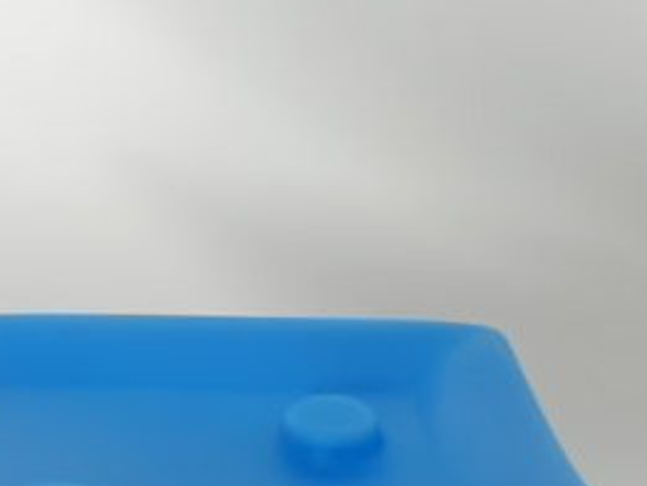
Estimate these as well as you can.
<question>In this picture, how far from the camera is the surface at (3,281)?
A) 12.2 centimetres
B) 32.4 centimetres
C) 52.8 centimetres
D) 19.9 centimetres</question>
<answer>D</answer>
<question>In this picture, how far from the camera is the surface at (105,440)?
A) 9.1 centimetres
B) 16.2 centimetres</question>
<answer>A</answer>
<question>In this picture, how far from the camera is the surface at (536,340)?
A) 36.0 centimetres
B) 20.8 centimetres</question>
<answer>B</answer>
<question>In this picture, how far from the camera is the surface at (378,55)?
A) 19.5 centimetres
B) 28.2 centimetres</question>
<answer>A</answer>
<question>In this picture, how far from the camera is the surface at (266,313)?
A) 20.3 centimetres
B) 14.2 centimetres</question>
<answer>A</answer>
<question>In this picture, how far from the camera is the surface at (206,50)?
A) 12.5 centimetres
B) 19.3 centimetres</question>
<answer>B</answer>
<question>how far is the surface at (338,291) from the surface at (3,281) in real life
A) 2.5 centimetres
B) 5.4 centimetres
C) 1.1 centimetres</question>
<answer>B</answer>
